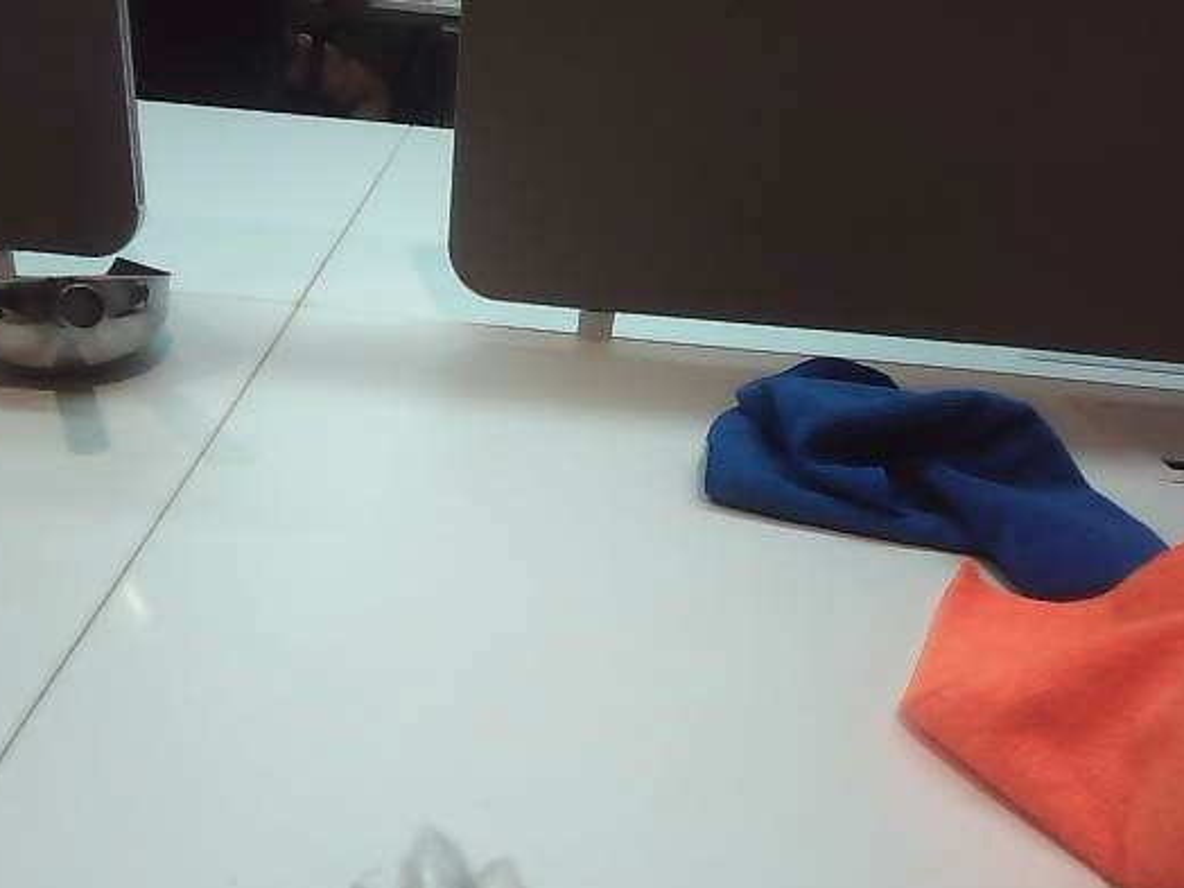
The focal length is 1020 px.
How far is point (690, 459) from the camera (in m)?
0.538
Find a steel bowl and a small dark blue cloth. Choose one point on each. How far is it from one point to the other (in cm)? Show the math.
Steel bowl: pixel (32, 321), depth ~ 52.5 cm
Small dark blue cloth: pixel (825, 446), depth ~ 49.0 cm
Offset across the image ~ 39.9 cm
Depth offset = 52.5 - 49.0 = 3.5 cm
Total distance = sqrt(offset across the image**2 + depth offset**2) = sqrt(39.9**2 + 3.5**2) = 40.1 cm
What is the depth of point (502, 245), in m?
0.650
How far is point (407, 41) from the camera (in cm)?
326.4
